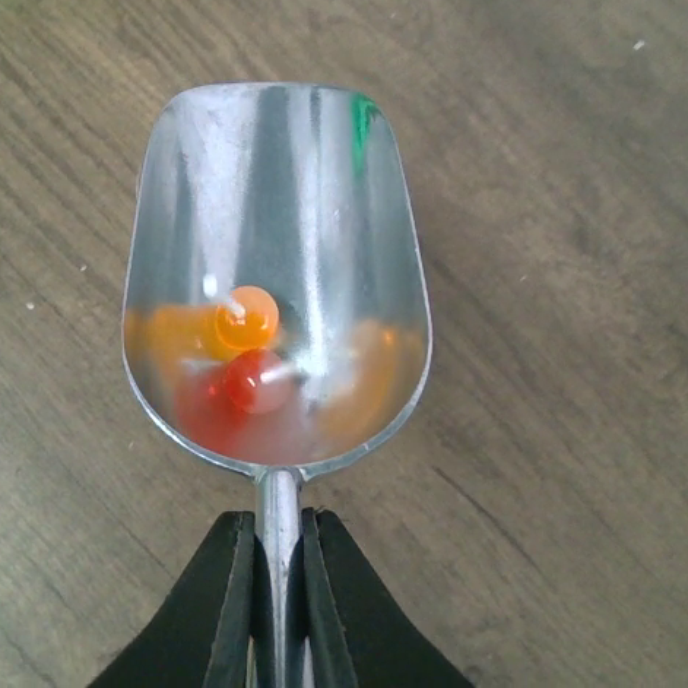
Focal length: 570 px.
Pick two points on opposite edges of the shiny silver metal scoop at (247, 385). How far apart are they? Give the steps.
True span ≈ 5.1 cm
Edge pixels: (132, 385), (422, 385)
Span in the image = 422 − 132 = 290 px
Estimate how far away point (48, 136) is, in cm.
25.8
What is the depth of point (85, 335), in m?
0.244
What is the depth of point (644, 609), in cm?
27.0
